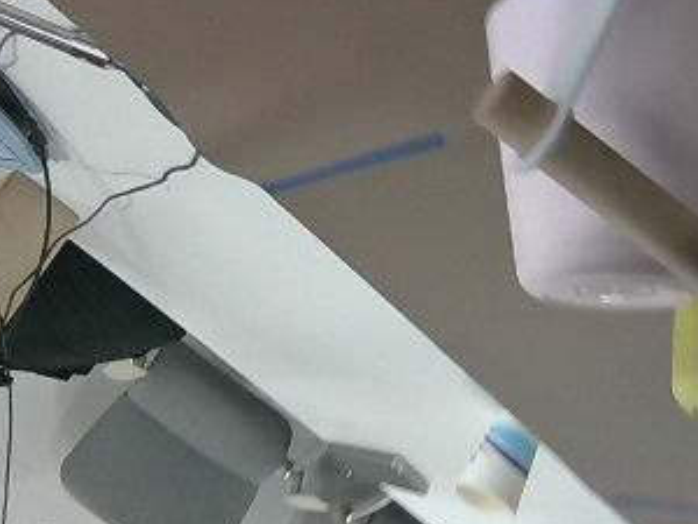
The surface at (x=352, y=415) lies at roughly 1.430 meters from the camera.
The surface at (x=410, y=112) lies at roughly 0.578 meters from the camera.
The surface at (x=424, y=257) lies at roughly 0.707 meters from the camera.
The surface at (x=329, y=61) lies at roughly 0.575 meters from the camera.
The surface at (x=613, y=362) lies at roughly 0.702 meters from the camera.
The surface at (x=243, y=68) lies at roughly 0.624 meters from the camera.
